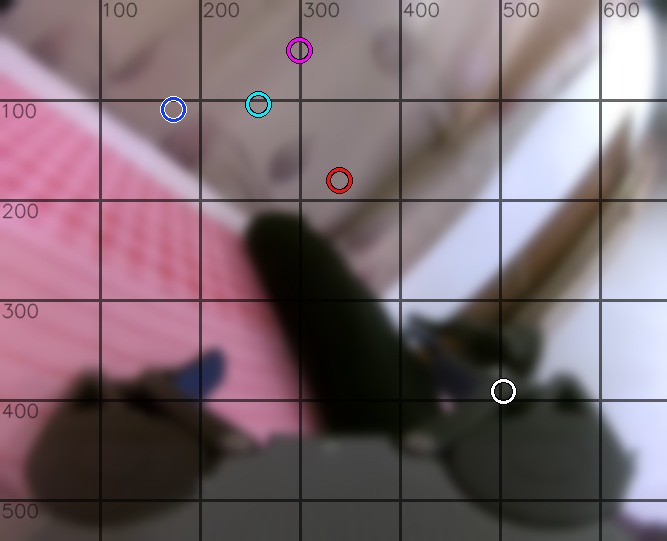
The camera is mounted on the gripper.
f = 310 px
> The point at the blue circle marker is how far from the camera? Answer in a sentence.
It's roughly 30.6 cm from the lens.
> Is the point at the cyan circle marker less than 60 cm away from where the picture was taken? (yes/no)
Yes
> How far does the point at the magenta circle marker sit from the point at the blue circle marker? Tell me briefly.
18.2 cm or so.
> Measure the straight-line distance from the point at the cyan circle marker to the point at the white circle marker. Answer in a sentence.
That's roughly 41.5 cm.
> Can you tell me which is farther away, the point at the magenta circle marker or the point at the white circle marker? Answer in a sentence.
That's the point at the magenta circle marker.
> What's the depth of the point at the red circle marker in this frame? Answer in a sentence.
It's 49.2 cm away.
